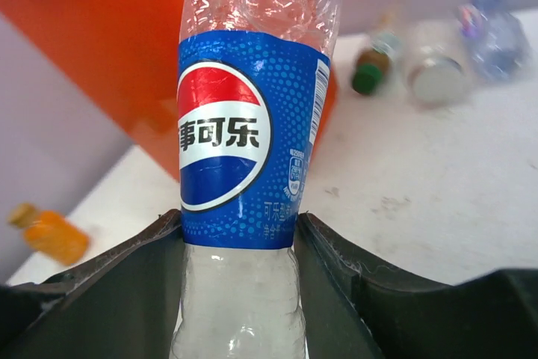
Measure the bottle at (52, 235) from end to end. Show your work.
Physical span: about 12.4 cm
Edges: (13, 209), (82, 255)
Span in pixels = sqrt((82 - 13)^2 + (255 - 209)^2) = 83 px
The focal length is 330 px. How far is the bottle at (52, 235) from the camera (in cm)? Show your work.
Depth = focal length * physical span / span in pixels = 330 * 12.4 / 83 = 49.3 cm
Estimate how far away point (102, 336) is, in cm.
6.2
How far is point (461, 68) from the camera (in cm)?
35.9
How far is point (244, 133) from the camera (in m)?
0.110
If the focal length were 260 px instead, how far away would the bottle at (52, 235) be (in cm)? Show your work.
Depth = focal length * physical span / span in pixels = 260 * 12.4 / 83 = 38.8 cm
